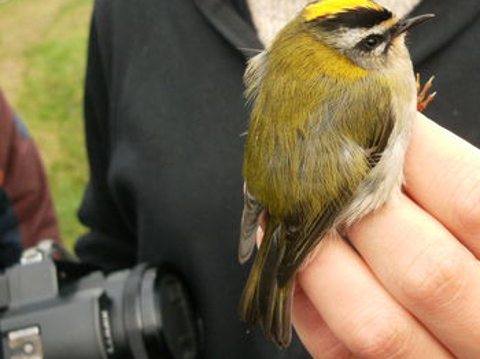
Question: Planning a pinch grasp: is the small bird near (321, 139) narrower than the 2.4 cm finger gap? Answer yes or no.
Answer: no

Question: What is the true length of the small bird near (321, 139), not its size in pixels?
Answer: Around 8.8 cm long.

